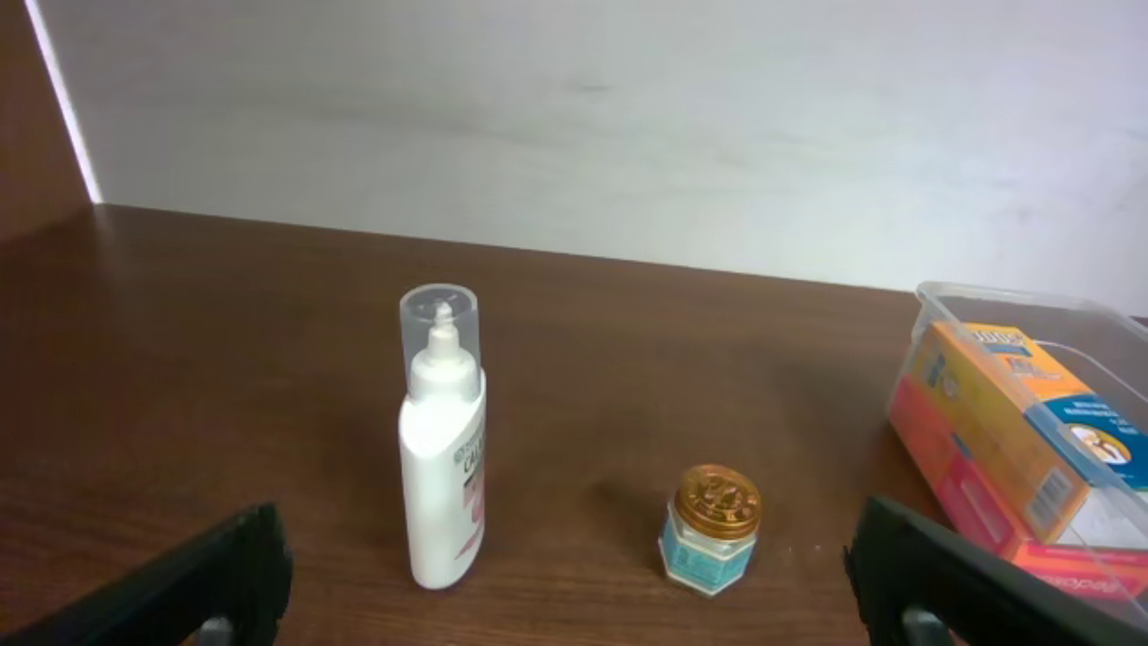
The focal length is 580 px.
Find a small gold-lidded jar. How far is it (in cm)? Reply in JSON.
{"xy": [713, 528], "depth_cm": 26.1}
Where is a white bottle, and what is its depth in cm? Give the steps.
Position in the image: (443, 451)
Endpoints: (399, 436), (483, 436)
Size in the image = 483 - 399 = 84 px
Real size: about 3.5 cm
Depth = focal length * real size / size in the image = 580 * 3.5 / 84 = 24.2 cm
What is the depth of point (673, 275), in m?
0.61
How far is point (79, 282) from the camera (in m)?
0.49
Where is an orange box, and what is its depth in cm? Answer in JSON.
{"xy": [1032, 431], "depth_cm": 28.6}
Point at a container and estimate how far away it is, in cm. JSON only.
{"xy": [1005, 298], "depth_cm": 38.5}
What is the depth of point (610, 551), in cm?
29.9
